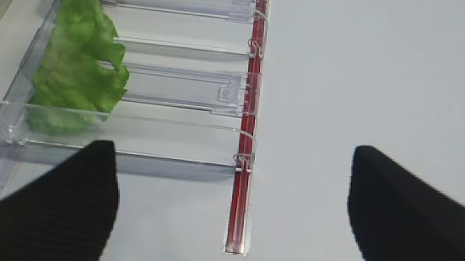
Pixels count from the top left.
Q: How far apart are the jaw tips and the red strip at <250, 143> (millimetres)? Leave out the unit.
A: 188
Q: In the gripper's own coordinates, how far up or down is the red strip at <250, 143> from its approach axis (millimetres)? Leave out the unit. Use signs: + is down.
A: 91
